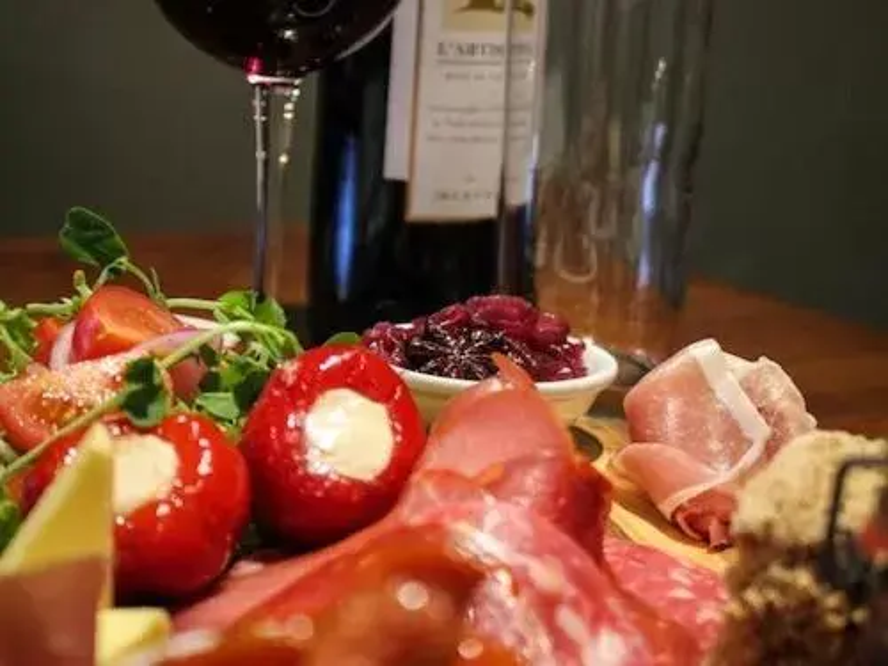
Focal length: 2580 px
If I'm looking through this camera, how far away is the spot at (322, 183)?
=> 85.0 centimetres
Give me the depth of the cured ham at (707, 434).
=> 71.0 centimetres
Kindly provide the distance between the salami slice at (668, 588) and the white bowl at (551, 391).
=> 13.3 centimetres
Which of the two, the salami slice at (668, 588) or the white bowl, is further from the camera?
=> the white bowl
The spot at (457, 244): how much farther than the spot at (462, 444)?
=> 23.5 centimetres
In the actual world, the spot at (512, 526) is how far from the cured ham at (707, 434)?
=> 16.1 centimetres
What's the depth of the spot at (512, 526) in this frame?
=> 56.1 centimetres
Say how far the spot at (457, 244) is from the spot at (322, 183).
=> 5.0 centimetres
